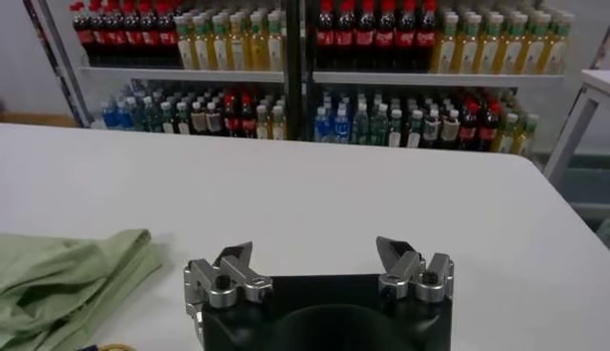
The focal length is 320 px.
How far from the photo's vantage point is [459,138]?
49.21 inches

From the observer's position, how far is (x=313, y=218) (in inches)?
15.40

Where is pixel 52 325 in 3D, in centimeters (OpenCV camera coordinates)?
(-22.5, 12.9, 27.6)

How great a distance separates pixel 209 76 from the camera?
4.135 ft

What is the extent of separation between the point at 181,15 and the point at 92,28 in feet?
1.211

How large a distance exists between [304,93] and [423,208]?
901mm

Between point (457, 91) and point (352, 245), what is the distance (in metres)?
1.243

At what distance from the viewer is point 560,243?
1.171 ft

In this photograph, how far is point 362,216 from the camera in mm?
395

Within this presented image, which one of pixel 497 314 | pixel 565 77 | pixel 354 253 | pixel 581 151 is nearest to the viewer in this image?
pixel 497 314

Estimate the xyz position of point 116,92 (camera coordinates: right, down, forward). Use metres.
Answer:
(-0.928, -0.422, 1.518)

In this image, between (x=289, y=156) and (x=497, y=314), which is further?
(x=289, y=156)

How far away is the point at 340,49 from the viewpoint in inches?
46.34

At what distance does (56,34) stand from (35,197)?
2105 millimetres

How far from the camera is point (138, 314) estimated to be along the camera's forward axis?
11.23 inches

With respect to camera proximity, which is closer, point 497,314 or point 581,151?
point 497,314

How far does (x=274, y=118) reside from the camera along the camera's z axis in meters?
1.327

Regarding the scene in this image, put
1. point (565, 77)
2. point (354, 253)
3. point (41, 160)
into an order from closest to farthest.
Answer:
1. point (354, 253)
2. point (41, 160)
3. point (565, 77)

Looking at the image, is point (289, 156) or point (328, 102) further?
point (328, 102)

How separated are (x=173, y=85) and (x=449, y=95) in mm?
1284

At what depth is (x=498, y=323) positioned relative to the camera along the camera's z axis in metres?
0.279

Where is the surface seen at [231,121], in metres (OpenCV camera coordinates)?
(-0.332, -0.247, 1.356)

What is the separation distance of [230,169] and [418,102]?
1096mm
